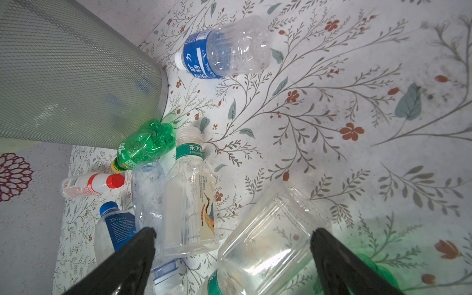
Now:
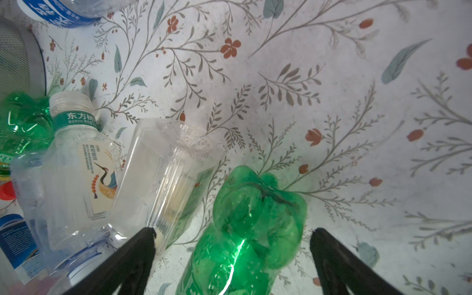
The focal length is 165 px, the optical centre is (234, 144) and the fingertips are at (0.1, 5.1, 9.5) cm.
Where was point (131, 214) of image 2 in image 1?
[249, 263]
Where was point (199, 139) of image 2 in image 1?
[304, 204]
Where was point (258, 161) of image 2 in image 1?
[367, 248]
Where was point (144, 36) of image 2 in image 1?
[262, 99]
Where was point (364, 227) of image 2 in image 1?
out of view
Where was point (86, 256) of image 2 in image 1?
[169, 269]
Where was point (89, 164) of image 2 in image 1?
[201, 193]
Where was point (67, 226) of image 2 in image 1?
[181, 244]
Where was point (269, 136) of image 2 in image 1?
[386, 227]
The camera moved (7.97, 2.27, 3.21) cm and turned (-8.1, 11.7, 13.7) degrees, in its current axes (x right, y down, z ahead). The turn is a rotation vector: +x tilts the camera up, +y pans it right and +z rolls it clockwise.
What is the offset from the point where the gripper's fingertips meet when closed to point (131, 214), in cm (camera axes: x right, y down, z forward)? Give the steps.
Same point in image 1: (249, 263)
Lens distortion: small
With the camera's turn undone = (249, 263) rotated by (8.1, -11.7, -13.7) degrees = (238, 227)
Parallax in x = 238 − 131 = 107 px
Pixels from centre = 238 − 234 = 4 px
Depth = (focal length × move right − pixels from centre × move ahead) ÷ parallax = (165 × 7.97 − 4 × 3.21) ÷ 107 = (1315.05 − 12.84) ÷ 107 = 1302.21 ÷ 107 = 12.2 cm
Right of the camera ≈ -7.6 cm
Down from the camera ≈ 4.9 cm
Offset = (right, down, depth) − fingertips = (-7.6, 4.9, 12.2) − (0.1, 5.1, 9.5) = (-7.7, -0.2, 2.7) cm
If I closed now, would that point be between the fingertips? no
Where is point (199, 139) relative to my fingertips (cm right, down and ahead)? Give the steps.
Same point in image 1: (304, 204)
Lens distortion: small
With the camera's turn undone = (304, 204) rotated by (8.1, -11.7, -13.7) degrees = (274, 163)
Parallax in x = 274 − 199 = 75 px
Pixels from centre = 274 − 234 = 40 px
Depth = (focal length × move right − pixels from centre × move ahead) ÷ parallax = (165 × 7.97 − 40 × 3.21) ÷ 75 = (1315.05 − 128.4) ÷ 75 = 1186.65 ÷ 75 = 15.8 cm
Right of the camera = (x − centre x) × depth ÷ focal length = (199 − 234) × 15.8 ÷ 165 = -3.4 cm
Down from the camera = (y − centre y) × depth ÷ focal length = (139 − 144) × 15.8 ÷ 165 = -0.5 cm
Offset = (right, down, depth) − fingertips = (-3.4, -0.5, 15.8) − (0.1, 5.1, 9.5) = (-3.5, -5.6, 6.3) cm
If I closed now, would that point be between the fingertips? no
